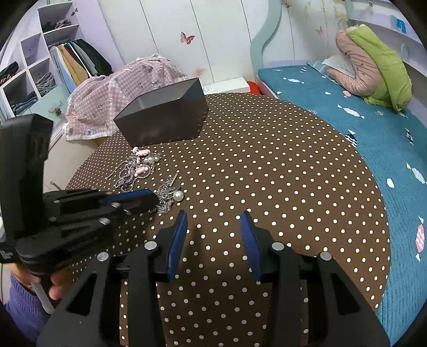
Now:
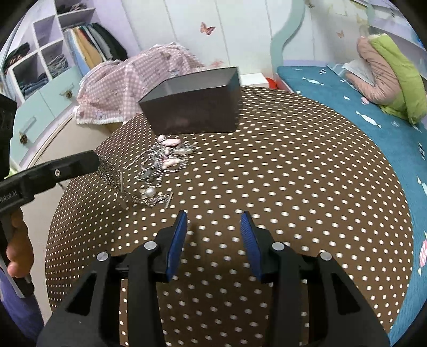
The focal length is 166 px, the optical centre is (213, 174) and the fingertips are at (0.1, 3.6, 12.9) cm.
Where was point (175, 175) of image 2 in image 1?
[144, 181]
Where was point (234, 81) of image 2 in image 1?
[193, 92]
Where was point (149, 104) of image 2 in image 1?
[123, 120]
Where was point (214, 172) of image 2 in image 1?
[176, 175]
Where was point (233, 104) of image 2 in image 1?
[195, 113]
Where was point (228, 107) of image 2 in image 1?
[191, 116]
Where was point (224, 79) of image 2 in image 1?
[182, 92]
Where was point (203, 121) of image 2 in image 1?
[171, 131]
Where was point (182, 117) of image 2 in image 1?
[153, 129]
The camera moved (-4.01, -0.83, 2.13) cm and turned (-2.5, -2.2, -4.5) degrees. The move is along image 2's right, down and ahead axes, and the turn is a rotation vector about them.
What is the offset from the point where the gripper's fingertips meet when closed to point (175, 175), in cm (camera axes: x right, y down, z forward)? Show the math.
Match in image 1: (144, 181)
Lens distortion: too large to triangulate
Depth by eye ≈ 19.3 cm
Right of the camera = (x − centre x) × depth ÷ focal length = (175 − 213) × 19.3 ÷ 166 = -4.4 cm
Down from the camera = (y − centre y) × depth ÷ focal length = (175 − 174) × 19.3 ÷ 166 = 0.1 cm
From the fingertips = (right, down, depth) − fingertips = (-4.4, 0.1, 19.3) − (0.1, 3.6, 12.9) = (-4.5, -3.5, 6.4) cm
Is that point where the fingertips would close? no
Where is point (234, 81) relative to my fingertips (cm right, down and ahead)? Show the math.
Match in image 1: (193, 92)
Lens distortion: too large to triangulate
Depth by eye ≈ 19.8 cm
Right of the camera ≈ 2.9 cm
Down from the camera ≈ -12.7 cm
From the fingertips = (right, down, depth) − fingertips = (2.9, -12.7, 19.8) − (0.1, 3.6, 12.9) = (2.8, -16.3, 6.9) cm
Is that point where the fingertips would close? no
